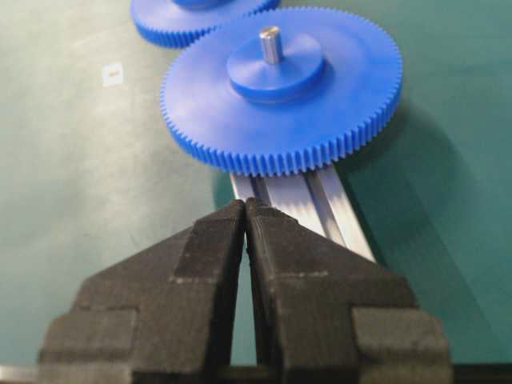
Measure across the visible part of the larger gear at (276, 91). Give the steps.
Actual size: about 14.6 cm
Edges: (160, 102), (402, 80)
Apparent size = sqrt((402 - 160)^2 + (102 - 80)^2) = 243 px
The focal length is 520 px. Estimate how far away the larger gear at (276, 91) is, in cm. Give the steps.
Depth = focal length * actual size / apparent size = 520 * 14.6 / 243 = 31.2 cm
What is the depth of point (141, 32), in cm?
40.3
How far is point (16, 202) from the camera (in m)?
0.37
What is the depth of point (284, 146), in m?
0.28
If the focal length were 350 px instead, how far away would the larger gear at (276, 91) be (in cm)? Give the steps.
Depth = focal length * actual size / apparent size = 350 * 14.6 / 243 = 21.0 cm
